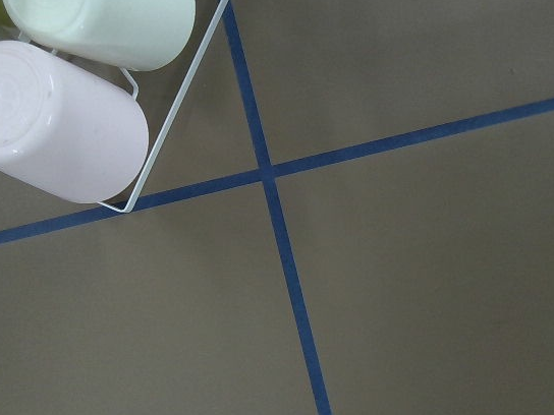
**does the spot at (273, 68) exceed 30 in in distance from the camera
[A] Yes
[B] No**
B

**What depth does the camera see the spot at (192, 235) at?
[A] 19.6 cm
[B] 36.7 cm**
B

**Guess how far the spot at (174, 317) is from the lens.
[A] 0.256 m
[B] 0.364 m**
B

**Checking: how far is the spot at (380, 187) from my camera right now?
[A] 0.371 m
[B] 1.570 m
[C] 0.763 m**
A

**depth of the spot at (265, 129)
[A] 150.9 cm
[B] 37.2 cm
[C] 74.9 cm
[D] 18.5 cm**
B

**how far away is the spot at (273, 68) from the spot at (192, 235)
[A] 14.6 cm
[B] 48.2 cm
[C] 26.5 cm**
A

